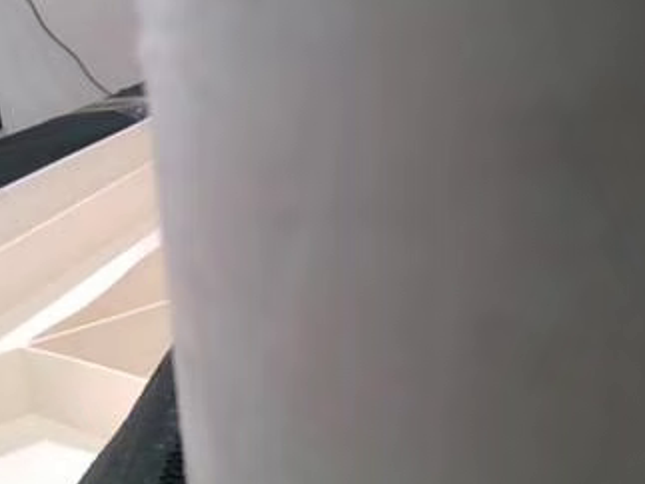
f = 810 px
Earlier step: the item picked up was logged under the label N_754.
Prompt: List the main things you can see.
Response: Large blurry grey surface, cream panelled structure, dark material, thin cable

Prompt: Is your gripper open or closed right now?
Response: I can't tell, because no gripper fingers can be clearly made out in this view.

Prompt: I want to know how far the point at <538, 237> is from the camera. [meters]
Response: 0.045 m

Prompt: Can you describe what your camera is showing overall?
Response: A large, blurry grey surface very close to the camera blocks most of the view. To its left is a cream-coloured structure with raised edges, with dark material above and below it. A thin dark cable runs across a pale background at the top left.

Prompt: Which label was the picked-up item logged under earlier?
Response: It was logged under the label N_754.

